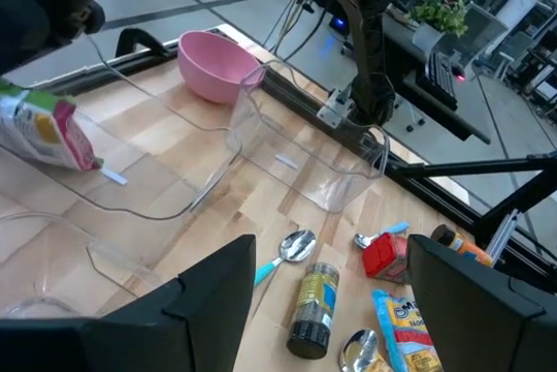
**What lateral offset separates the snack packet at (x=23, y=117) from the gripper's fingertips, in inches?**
10.3 inches left, roughly.

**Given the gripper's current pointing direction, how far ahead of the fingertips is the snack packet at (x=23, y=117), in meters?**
Still 0.202 meters.

